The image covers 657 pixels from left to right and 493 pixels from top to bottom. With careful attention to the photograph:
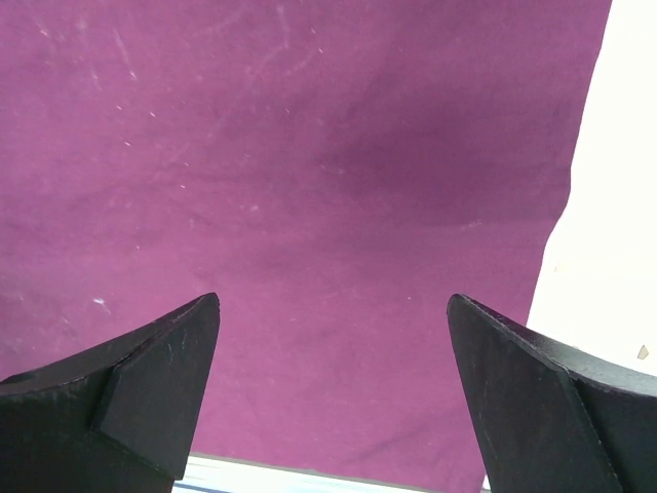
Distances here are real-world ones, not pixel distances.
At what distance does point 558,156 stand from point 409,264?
0.08 metres

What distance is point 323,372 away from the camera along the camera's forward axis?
275mm

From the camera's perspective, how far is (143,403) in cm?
9.0

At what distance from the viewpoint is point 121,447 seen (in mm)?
81

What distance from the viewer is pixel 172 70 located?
17.3 cm

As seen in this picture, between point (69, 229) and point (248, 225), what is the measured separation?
0.12 m

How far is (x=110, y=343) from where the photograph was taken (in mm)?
95

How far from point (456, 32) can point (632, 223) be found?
113 millimetres

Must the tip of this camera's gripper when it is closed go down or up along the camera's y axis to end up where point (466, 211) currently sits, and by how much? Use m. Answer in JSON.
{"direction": "up", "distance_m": 0.037}

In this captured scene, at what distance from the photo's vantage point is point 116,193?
0.22m

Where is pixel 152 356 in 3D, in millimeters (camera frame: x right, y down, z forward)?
(-43, 24, 94)

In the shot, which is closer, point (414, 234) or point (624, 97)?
point (624, 97)

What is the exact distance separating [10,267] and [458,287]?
29.5cm

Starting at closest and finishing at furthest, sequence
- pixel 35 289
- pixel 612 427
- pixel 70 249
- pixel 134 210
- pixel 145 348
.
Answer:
pixel 612 427 → pixel 145 348 → pixel 134 210 → pixel 70 249 → pixel 35 289

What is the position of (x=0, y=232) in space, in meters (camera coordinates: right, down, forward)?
(-0.215, -0.013, 0.255)

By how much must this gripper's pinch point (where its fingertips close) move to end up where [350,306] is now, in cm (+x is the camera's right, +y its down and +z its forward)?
(0.9, 1.3, 8.5)

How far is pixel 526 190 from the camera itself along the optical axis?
175mm

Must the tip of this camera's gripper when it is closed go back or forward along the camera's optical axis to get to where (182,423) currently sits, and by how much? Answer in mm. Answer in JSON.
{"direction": "back", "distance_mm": 37}

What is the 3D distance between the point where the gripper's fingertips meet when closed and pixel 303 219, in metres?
0.07

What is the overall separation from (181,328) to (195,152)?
0.11m

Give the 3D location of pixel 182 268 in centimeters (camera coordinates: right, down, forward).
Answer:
(-9.3, 0.9, 24.2)

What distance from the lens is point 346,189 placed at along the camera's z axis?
0.19 meters

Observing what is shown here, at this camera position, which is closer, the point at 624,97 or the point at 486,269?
the point at 624,97

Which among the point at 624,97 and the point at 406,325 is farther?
the point at 406,325

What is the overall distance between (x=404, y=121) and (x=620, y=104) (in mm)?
80

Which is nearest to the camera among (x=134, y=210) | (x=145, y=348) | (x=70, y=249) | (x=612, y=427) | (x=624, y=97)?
(x=612, y=427)

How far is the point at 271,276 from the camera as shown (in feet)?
0.76
